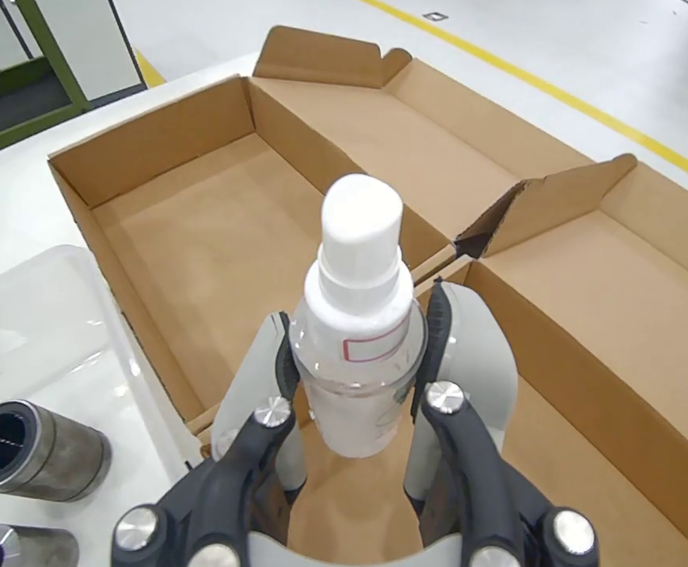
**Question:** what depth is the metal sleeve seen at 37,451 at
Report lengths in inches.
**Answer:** Somewhere near 8.1 inches.

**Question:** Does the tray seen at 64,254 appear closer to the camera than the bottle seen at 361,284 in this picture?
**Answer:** No.

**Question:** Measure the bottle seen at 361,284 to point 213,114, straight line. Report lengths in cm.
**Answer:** Best guess: 42.2 centimetres.

